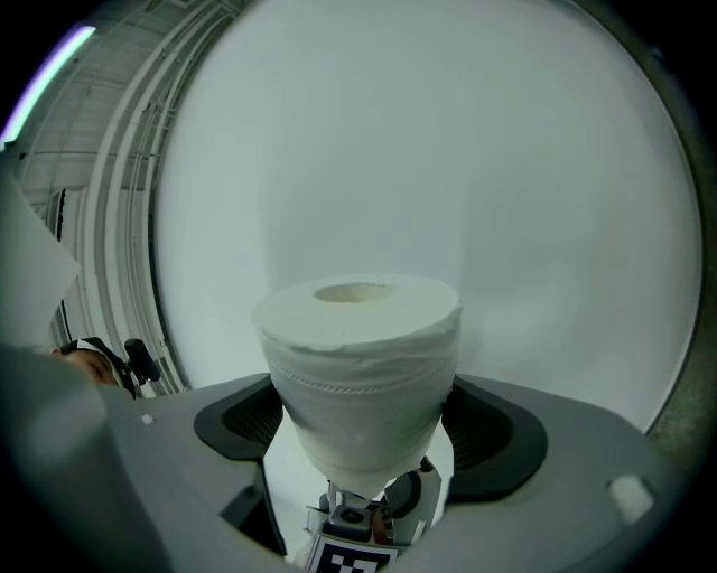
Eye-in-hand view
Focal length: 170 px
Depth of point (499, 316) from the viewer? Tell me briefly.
Looks like 17.4 cm.

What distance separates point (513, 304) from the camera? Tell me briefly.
Around 16.6 cm.

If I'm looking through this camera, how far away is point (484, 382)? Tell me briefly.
The depth is 7.1 cm.

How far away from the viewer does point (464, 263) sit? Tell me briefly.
The depth is 17.5 cm.

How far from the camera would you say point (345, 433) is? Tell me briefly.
6.7 cm or so.

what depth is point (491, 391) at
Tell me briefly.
Around 6.0 cm.

